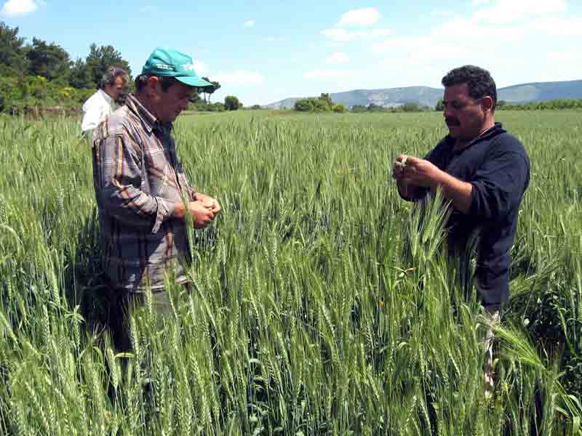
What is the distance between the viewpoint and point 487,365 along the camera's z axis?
5.63 ft

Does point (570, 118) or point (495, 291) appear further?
point (570, 118)

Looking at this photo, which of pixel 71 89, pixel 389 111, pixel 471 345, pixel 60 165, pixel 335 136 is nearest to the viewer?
pixel 471 345

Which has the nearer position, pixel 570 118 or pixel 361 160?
pixel 361 160

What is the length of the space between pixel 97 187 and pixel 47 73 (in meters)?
59.7

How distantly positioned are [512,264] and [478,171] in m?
0.78

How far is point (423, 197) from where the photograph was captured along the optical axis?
2.19 m

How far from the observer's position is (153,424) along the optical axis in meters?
1.00

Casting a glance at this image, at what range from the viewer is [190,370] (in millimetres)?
1135

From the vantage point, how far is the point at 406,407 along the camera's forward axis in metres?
1.04

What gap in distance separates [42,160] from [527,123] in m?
17.5

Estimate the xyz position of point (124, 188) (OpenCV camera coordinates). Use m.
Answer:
(-0.59, -0.10, 1.70)

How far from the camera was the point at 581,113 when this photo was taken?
2877 centimetres

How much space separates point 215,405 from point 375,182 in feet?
5.53

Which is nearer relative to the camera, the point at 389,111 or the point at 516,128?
the point at 516,128

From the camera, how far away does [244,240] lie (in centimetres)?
177

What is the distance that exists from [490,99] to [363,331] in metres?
1.20

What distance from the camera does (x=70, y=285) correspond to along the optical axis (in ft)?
7.02

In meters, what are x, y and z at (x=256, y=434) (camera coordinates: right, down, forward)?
(-0.09, 0.56, 1.24)

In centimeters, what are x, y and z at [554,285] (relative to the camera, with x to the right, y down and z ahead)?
(121, 31, 220)

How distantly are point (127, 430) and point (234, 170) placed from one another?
1953 millimetres

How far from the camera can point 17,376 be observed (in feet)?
3.23

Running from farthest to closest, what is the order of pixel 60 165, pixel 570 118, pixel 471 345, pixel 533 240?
pixel 570 118, pixel 60 165, pixel 533 240, pixel 471 345
